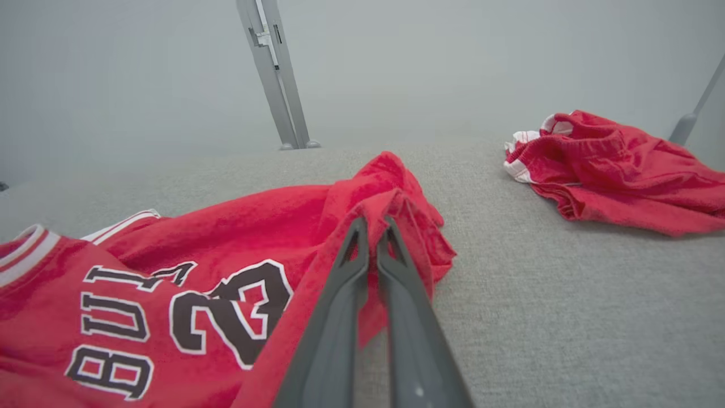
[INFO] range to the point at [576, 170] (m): 0.234
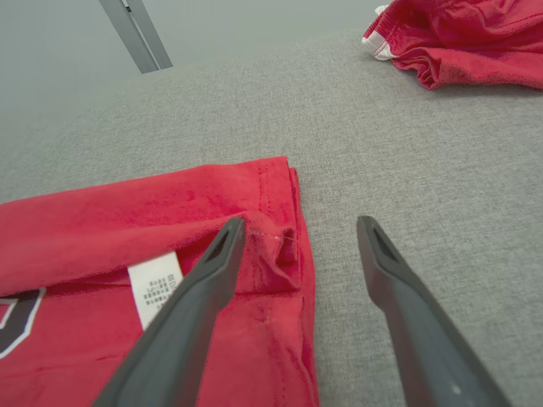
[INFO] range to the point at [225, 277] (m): 0.084
